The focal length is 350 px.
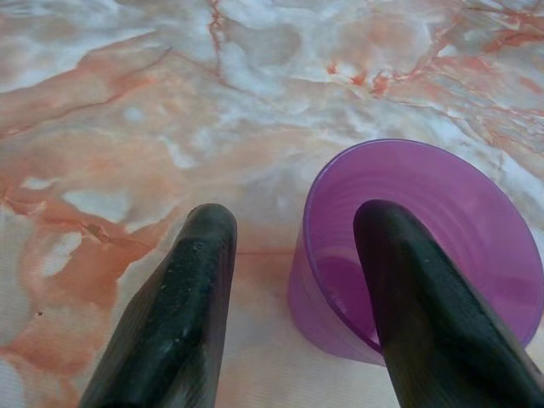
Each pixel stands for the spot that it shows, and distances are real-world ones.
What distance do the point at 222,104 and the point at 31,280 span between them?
0.14 metres

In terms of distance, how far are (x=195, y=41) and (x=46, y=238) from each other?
173mm

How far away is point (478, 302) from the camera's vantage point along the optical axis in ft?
0.20

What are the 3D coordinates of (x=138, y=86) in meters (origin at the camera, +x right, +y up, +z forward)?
(-0.086, 0.077, 0.221)

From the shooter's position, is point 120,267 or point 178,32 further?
point 178,32

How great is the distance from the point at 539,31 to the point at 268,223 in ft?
1.26

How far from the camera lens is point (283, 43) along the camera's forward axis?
0.878 ft

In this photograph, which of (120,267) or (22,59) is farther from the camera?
(22,59)

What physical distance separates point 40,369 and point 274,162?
14.6 centimetres

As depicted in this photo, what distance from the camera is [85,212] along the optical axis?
0.562ft

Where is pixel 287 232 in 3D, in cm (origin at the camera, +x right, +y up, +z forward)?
(0.8, -1.4, 18.0)

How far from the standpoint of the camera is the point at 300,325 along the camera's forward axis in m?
0.15

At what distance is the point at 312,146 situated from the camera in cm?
21.5

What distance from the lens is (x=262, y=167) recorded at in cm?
20.0

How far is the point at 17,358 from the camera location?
135 millimetres

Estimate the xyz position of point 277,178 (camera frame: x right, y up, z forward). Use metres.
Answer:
(0.003, 0.015, 0.197)

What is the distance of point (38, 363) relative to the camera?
136mm

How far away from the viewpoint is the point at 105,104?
21.0cm

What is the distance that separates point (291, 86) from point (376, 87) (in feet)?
0.22
